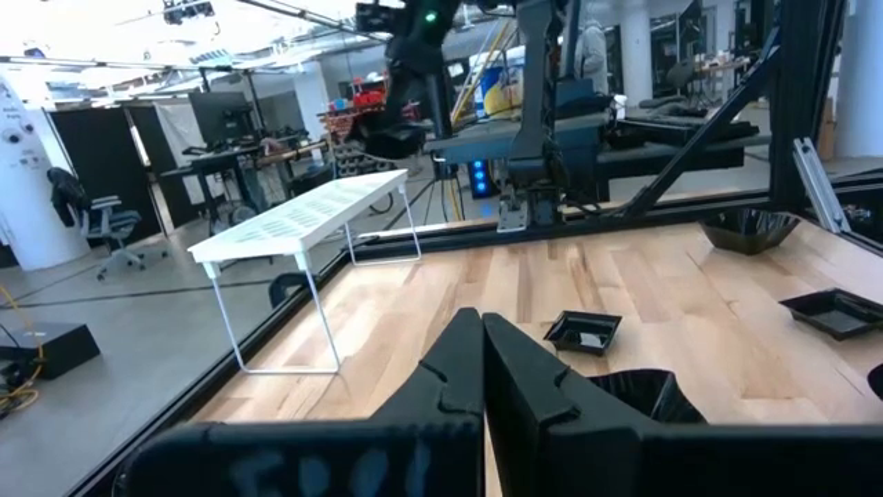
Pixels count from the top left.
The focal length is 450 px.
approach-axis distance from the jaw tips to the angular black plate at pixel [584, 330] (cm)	28.2
